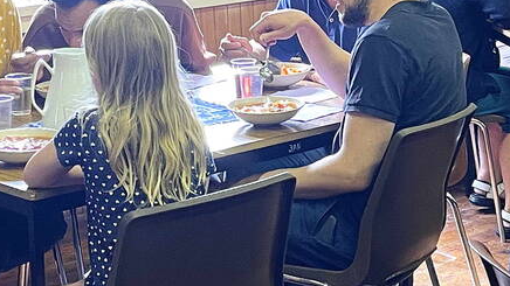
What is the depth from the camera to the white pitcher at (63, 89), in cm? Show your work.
Edge pixels: (52, 50), (57, 131)
Real size across the line of sight ~ 20.0 cm
Size in pixels = sqrt((57 - 52)**2 + (131 - 50)**2) = 81 px
Focal length ~ 1270 px
Distance = focal length * real size / size in pixels = 1270 * 20.0 / 81 = 313.6 cm
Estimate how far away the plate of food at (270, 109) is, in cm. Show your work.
Edge pixels: (230, 108), (301, 108)
Real size across the line of sight ~ 18.8 cm
Size in pixels = 301 - 230 = 71 px
Distance = focal length * real size / size in pixels = 1270 * 18.8 / 71 = 336.3 cm
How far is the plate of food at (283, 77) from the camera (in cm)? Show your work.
Edge pixels: (260, 71), (312, 71)
Real size across the line of sight ~ 16.1 cm
Size in pixels = 312 - 260 = 52 px
Distance = focal length * real size / size in pixels = 1270 * 16.1 / 52 = 393.2 cm
